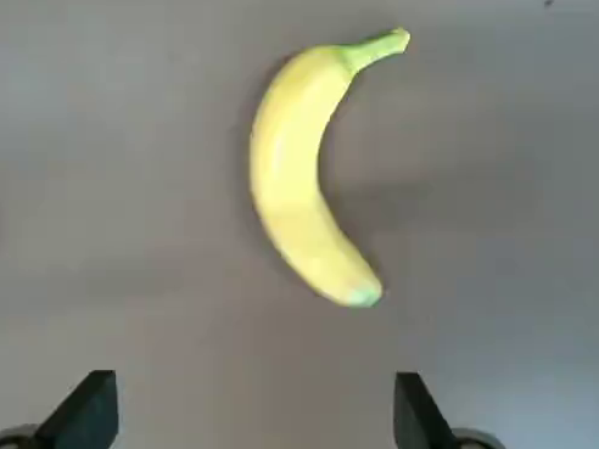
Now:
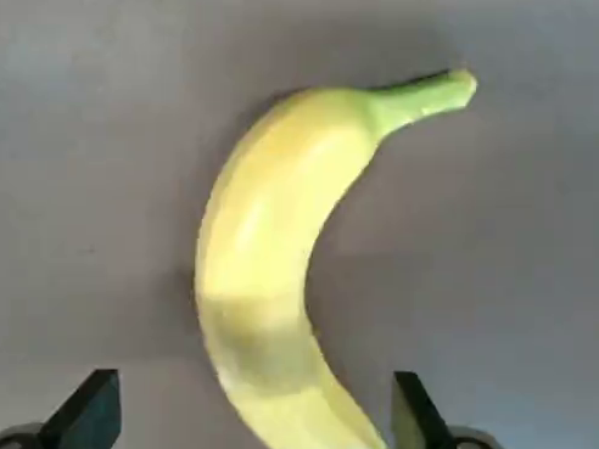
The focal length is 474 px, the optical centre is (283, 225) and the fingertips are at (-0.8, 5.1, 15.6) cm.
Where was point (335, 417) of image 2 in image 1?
[345, 259]
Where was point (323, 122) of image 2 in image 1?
[315, 67]
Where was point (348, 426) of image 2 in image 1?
[355, 265]
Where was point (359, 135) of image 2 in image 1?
[339, 74]
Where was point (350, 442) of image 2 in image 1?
[356, 276]
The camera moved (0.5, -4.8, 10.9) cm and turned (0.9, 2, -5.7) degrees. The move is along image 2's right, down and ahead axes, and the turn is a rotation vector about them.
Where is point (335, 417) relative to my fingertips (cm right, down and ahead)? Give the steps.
Match in image 1: (345, 259)
Lens distortion: small
Without the rotation = (345, 259) rotated by (-0.9, -2, 5.7) degrees = (324, 271)
Parallax in y = 271 - 417 = -146 px
Pixels from centre = 271 - 225 = 46 px
Depth = (focal length × move down - pixels from centre × move ahead) / parallax = (474 × (-4.8) - 46 × 10.9) / (-146) = (-2275.2 - 501.4) / (-146) = -2776.6 / (-146) = 19.0 cm
Right of the camera = (x - centre x) × depth / focal length = (335 - 283) × 19.0 / 474 = 2.1 cm
Down from the camera = (y - centre y) × depth / focal length = (417 - 225) × 19.0 / 474 = 7.7 cm
Offset = (right, down, depth) - fingertips = (2.1, 7.7, 19.0) - (-0.8, 5.1, 15.6) = (2.9, 2.6, 3.4) cm
Between the fingers? no
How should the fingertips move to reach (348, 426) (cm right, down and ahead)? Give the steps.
Match in image 1: (355, 265)
Lens distortion: small
Without the rotation = (355, 265) rotated by (-0.9, -2, 5.7) degrees = (334, 278)
Parallax in y = 278 - 426 = -148 px
Pixels from centre = 278 - 225 = 53 px
Depth = (focal length × move down - pixels from centre × move ahead) / parallax = (474 × (-4.8) - 53 × 10.9) / (-148) = (-2275.2 - 577.7) / (-148) = -2852.9 / (-148) = 19.3 cm
Right of the camera = (x - centre x) × depth / focal length = (348 - 283) × 19.3 / 474 = 2.6 cm
Down from the camera = (y - centre y) × depth / focal length = (426 - 225) × 19.3 / 474 = 8.2 cm
Offset = (right, down, depth) - fingertips = (2.6, 8.2, 19.3) - (-0.8, 5.1, 15.6) = (3.4, 3.1, 3.7) cm
Between the fingers? no
